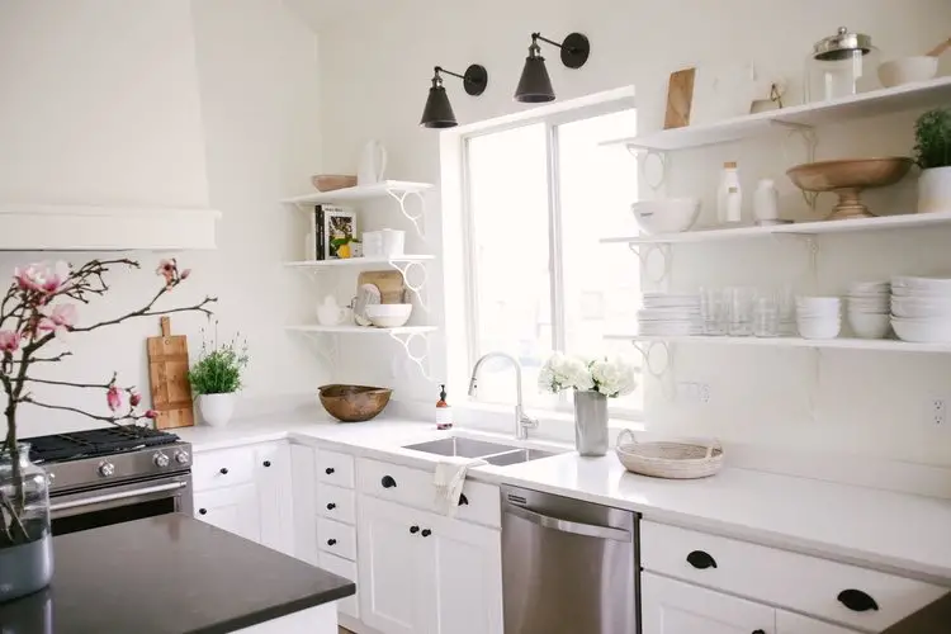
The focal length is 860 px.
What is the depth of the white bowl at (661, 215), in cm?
280.3
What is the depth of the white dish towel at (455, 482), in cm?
301.5
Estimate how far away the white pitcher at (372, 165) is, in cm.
407.8
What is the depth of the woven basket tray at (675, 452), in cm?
275.2
